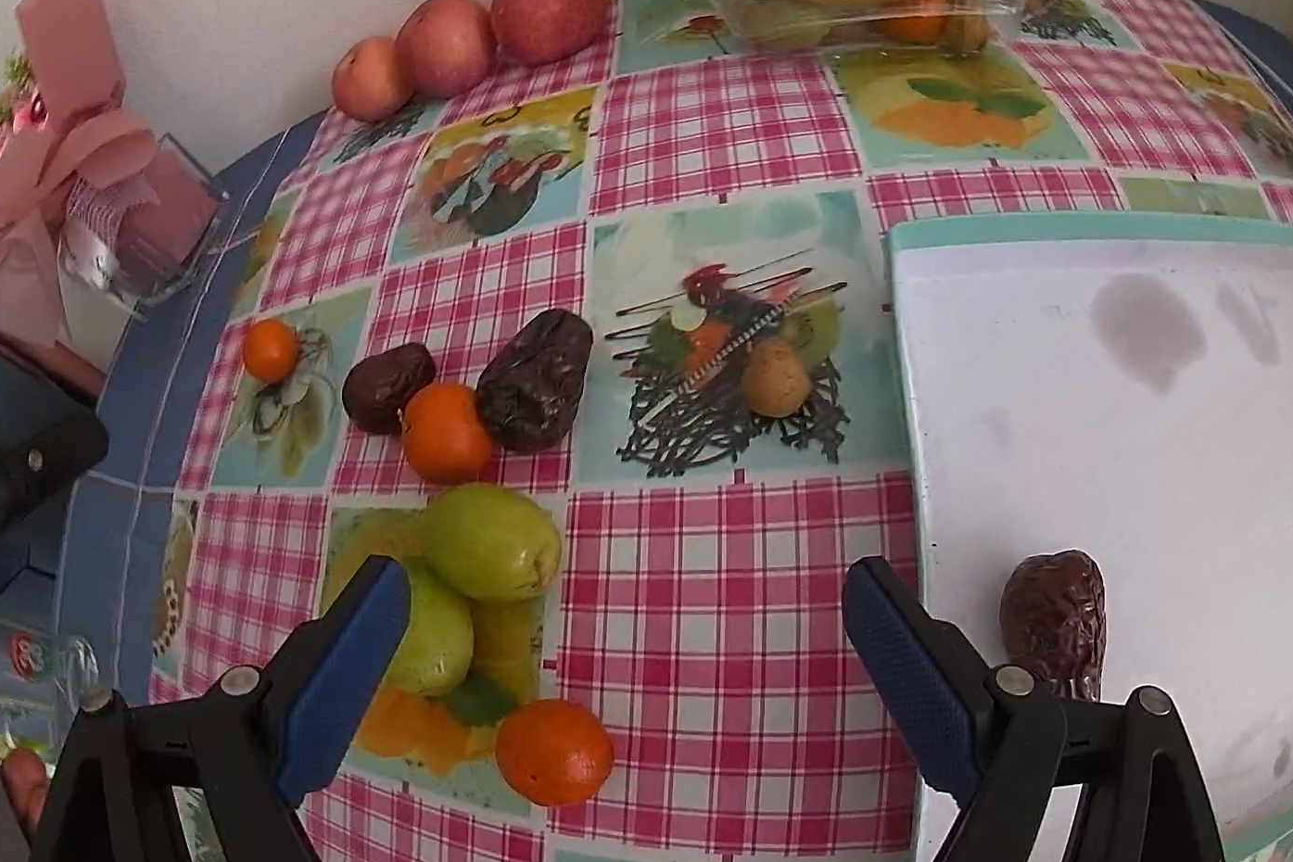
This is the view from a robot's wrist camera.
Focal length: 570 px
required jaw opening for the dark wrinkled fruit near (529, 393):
4 centimeters.
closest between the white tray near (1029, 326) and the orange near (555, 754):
The orange.
